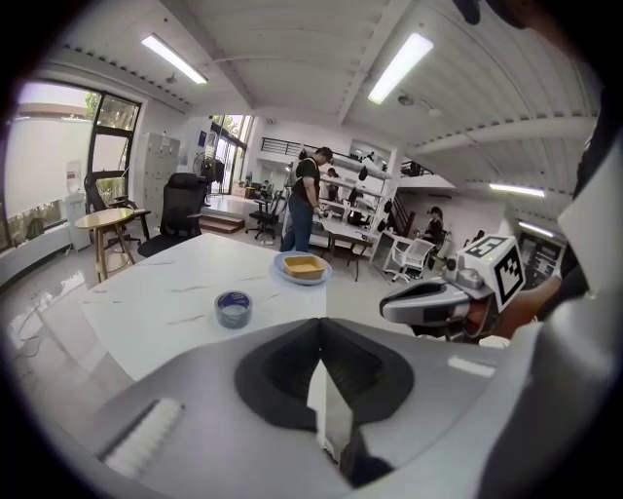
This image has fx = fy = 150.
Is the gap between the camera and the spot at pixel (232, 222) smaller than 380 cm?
yes

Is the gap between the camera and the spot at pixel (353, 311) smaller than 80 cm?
no

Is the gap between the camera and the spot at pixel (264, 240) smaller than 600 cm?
yes

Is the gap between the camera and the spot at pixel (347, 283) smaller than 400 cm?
yes

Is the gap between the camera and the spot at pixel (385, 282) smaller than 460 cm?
yes

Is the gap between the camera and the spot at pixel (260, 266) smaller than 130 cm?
yes

